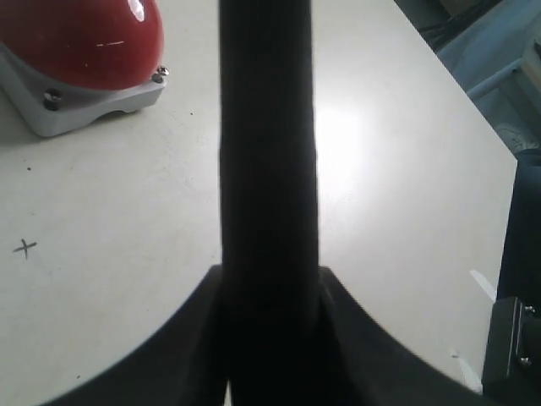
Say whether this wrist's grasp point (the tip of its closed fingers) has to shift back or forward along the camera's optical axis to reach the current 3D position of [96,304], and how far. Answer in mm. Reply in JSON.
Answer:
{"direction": "forward", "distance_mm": 90}

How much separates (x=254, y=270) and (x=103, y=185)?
18.4cm

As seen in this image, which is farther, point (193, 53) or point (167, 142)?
point (193, 53)

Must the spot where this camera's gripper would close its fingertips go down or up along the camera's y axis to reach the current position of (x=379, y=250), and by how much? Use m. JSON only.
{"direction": "down", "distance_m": 0.028}

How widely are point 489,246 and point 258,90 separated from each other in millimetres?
530

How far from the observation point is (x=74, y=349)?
0.195 meters

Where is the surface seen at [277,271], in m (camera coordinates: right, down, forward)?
(0.002, 0.017, 0.082)

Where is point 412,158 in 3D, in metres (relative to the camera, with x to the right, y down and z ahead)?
(0.172, -0.031, 0.501)

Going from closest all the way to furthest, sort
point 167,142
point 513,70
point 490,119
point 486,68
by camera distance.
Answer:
point 167,142, point 513,70, point 490,119, point 486,68

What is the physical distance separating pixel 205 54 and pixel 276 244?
301 mm

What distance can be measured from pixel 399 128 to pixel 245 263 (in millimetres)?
472

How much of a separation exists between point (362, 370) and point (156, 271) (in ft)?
0.614

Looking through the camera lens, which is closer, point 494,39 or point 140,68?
point 140,68

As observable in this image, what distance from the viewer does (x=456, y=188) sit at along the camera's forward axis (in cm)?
53.8

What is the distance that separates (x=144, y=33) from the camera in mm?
229

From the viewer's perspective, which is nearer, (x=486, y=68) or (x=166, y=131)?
(x=166, y=131)

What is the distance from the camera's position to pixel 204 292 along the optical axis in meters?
0.097

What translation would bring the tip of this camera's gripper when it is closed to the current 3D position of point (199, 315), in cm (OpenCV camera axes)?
(-1.6, -0.5, -3.3)

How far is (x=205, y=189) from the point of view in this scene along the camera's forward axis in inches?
11.25

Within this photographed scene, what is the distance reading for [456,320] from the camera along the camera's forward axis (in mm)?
402

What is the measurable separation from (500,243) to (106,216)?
506 millimetres

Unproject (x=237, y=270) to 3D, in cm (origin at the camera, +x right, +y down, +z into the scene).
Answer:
(-0.6, 1.7, 8.4)

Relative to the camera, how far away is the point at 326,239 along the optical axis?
0.340m

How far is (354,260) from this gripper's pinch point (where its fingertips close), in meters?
0.242

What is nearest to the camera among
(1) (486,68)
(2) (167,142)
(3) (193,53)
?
(2) (167,142)

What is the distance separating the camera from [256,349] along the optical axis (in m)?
0.082

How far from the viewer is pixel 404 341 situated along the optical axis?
341 millimetres
